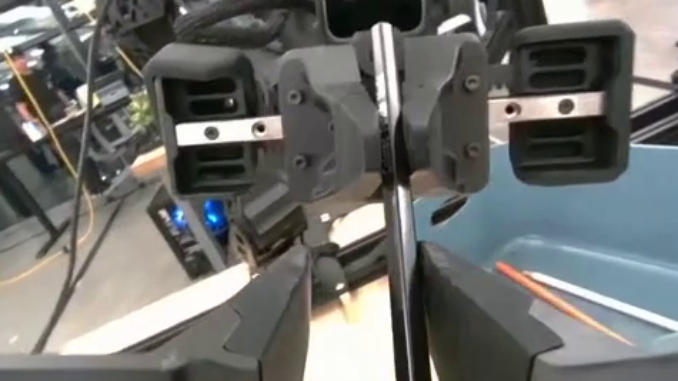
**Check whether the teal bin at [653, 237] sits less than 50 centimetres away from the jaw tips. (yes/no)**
yes

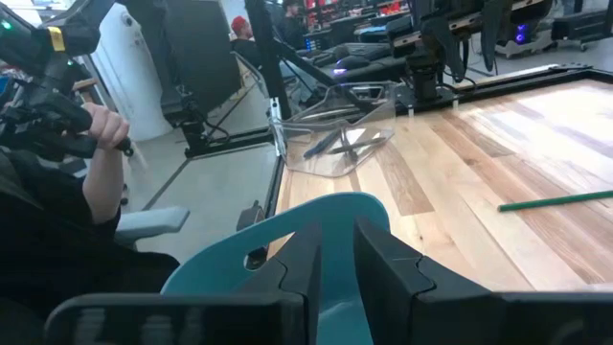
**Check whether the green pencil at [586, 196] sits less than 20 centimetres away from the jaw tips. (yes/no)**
no

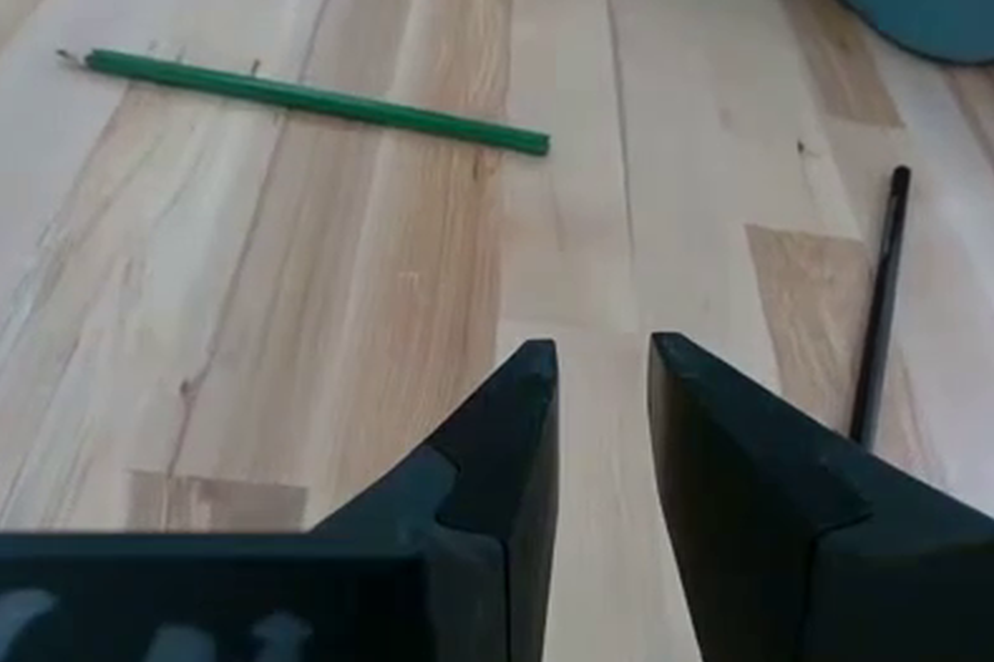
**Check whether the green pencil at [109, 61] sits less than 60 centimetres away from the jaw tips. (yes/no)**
yes

